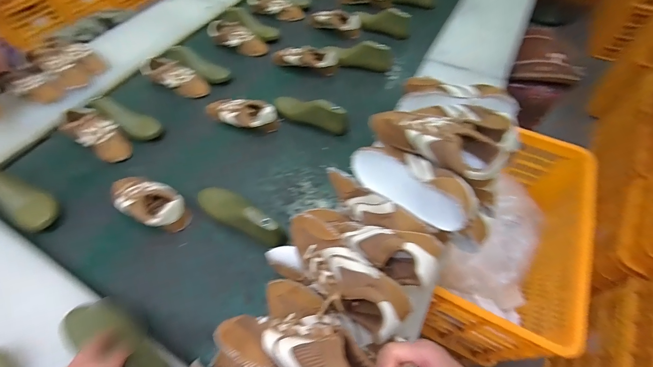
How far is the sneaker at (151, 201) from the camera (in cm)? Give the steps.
Opposite edges: (110, 191), (191, 215)
Real size across the view ≈ 19.6 cm
Size in the image = √((191 - 110)² + (215 - 191)²) = 84 px
Focal length ≈ 290 px
Distance from the camera = focal length × real size / size in the image = 290 × 19.6 / 84 = 67.7 cm
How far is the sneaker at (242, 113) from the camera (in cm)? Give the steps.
Opposite edges: (206, 106), (278, 119)
Real size across the view ≈ 21.2 cm
Size in the image = √((278 - 206)² + (119 - 106)²) = 73 px
Distance from the camera = focal length × real size / size in the image = 290 × 21.2 / 73 = 84.2 cm
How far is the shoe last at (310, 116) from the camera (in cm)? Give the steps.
Opposite edges: (274, 100), (348, 124)
Real size across the view ≈ 21.7 cm
Size in the image = √((348 - 274)² + (124 - 100)²) = 78 px
Distance from the camera = focal length × real size / size in the image = 290 × 21.7 / 78 = 80.7 cm
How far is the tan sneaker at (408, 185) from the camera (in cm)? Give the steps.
Opposite edges: (352, 153), (467, 220)
Real size across the view ≈ 22.7 cm
Size in the image = √((467 - 352)² + (220 - 153)²) = 133 px
Distance from the camera = focal length × real size / size in the image = 290 × 22.7 / 133 = 49.5 cm
